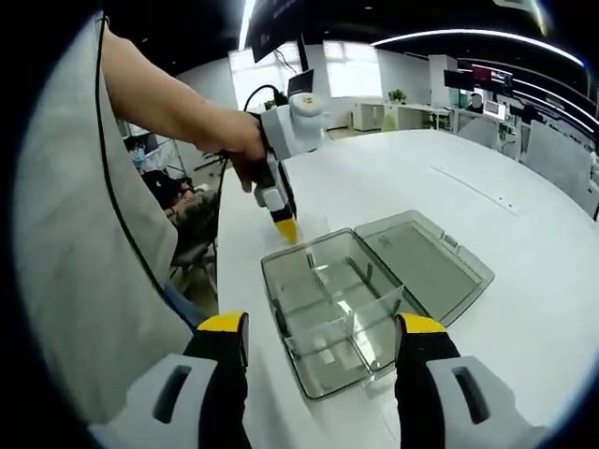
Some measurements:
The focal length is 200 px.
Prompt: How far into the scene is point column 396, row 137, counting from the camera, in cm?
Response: 78.2

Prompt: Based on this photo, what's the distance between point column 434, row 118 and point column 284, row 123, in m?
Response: 4.294

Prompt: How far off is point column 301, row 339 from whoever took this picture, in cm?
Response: 14.4

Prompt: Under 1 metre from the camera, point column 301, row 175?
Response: yes

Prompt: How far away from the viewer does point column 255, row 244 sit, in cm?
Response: 31.7

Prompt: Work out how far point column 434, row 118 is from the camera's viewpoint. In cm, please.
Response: 301.2

